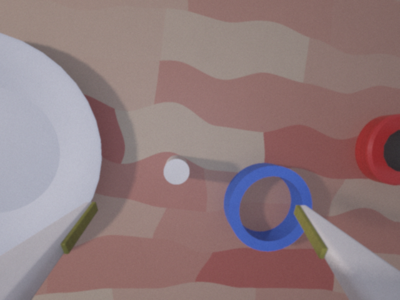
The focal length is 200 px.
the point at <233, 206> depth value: 22.0cm.
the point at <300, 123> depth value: 24.7cm.
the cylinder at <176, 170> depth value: 19.4cm.
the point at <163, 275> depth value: 24.1cm.
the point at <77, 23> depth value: 21.0cm.
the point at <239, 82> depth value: 23.5cm.
